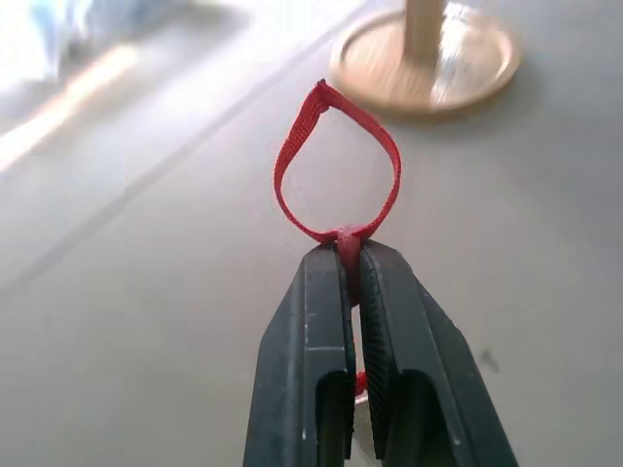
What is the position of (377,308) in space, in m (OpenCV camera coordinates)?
(0.012, 0.014, 0.070)

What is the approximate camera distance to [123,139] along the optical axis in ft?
0.971

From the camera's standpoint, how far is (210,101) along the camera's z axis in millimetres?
307

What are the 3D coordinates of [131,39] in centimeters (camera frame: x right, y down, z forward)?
(-18.9, -20.7, 40.0)

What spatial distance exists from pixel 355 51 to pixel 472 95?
0.106m

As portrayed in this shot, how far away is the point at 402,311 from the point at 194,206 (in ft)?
0.637

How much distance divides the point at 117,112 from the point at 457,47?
10.95 inches

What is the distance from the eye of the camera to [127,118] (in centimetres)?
31.4

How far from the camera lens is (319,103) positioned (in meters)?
0.105

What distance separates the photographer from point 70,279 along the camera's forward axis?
220 millimetres

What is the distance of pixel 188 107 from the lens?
1.008 ft

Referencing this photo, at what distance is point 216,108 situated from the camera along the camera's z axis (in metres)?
0.299

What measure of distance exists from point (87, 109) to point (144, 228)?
17.5 cm

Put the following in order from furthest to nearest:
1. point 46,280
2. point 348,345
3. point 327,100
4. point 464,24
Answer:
point 464,24 → point 46,280 → point 327,100 → point 348,345

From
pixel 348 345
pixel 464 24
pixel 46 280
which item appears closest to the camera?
pixel 348 345

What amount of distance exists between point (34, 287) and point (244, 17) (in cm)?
31.7

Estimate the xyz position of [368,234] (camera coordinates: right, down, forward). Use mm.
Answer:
(14, 0, 96)

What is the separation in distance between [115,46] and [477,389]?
0.465 metres

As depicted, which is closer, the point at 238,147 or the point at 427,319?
the point at 427,319

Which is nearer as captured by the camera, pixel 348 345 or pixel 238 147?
pixel 348 345

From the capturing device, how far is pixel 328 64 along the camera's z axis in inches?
12.15

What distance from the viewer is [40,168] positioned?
29.4 cm

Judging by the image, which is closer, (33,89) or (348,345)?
(348,345)
